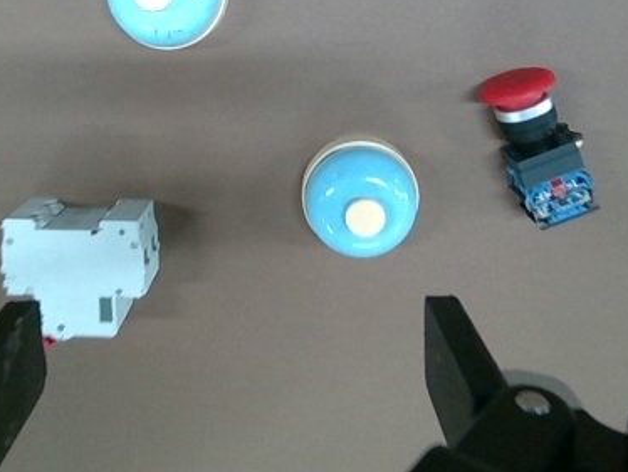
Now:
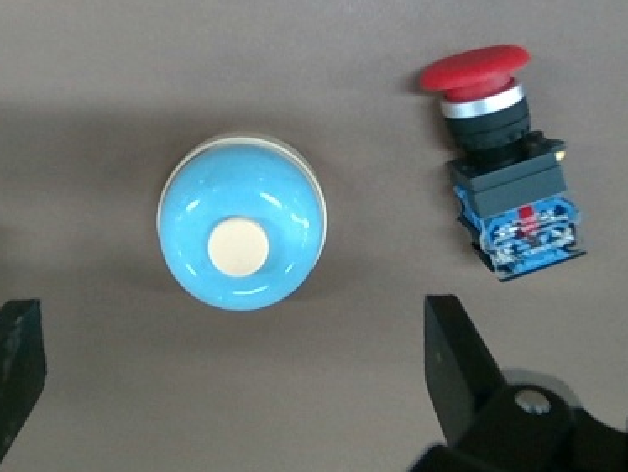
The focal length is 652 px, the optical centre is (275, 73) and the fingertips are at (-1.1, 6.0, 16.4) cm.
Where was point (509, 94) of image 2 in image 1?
[543, 105]
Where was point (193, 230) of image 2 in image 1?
[333, 207]
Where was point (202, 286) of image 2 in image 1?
[339, 242]
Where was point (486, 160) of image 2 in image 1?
[527, 149]
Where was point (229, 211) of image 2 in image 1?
[356, 194]
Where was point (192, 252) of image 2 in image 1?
[332, 221]
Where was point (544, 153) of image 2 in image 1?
[568, 142]
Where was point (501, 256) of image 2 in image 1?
[540, 212]
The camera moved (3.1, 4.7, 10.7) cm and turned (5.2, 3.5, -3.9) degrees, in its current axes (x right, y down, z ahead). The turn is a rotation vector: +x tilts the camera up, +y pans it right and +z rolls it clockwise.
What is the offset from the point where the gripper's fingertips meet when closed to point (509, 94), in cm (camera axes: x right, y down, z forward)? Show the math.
Same point in image 1: (543, 105)
Lens distortion: small
With the camera's turn undone = (543, 105) rotated by (-5.2, -3.5, 3.9) degrees = (495, 180)
Parallax in y = 180 - 94 = 86 px
Pixels from centre = 180 - 73 = 107 px
Depth = (focal length × move down - pixels from centre × move ahead) / parallax = (652 × 4.7 - 107 × 10.7) / 86 = (3064.4 - 1144.9) / 86 = 1919.5 / 86 = 22.3 cm
Right of the camera = (x - centre x) × depth / focal length = (509 - 275) × 22.3 / 652 = 8.0 cm
Down from the camera = (y - centre y) × depth / focal length = (94 - 73) × 22.3 / 652 = 0.7 cm
Offset = (right, down, depth) - fingertips = (8.0, 0.7, 22.3) - (-1.1, 6.0, 16.4) = (9.1, -5.3, 5.9) cm
Between the fingers? no
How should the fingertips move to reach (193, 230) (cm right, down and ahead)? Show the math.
Same point in image 1: (333, 207)
Lens distortion: small
With the camera's turn undone = (333, 207) rotated by (-5.2, -3.5, 3.9) degrees = (282, 272)
Parallax in x = 282 - 193 = 89 px
Pixels from centre = 282 - 275 = 7 px
Depth = (focal length × move right - pixels from centre × move ahead) / parallax = (652 × 3.1 - 7 × 10.7) / 89 = (2021.2 - 74.9) / 89 = 1946.3 / 89 = 21.9 cm
Right of the camera = (x - centre x) × depth / focal length = (193 - 275) × 21.9 / 652 = -2.8 cm
Down from the camera = (y - centre y) × depth / focal length = (230 - 73) × 21.9 / 652 = 5.3 cm
Offset = (right, down, depth) - fingertips = (-2.8, 5.3, 21.9) - (-1.1, 6.0, 16.4) = (-1.7, -0.7, 5.5) cm
Between the fingers? no
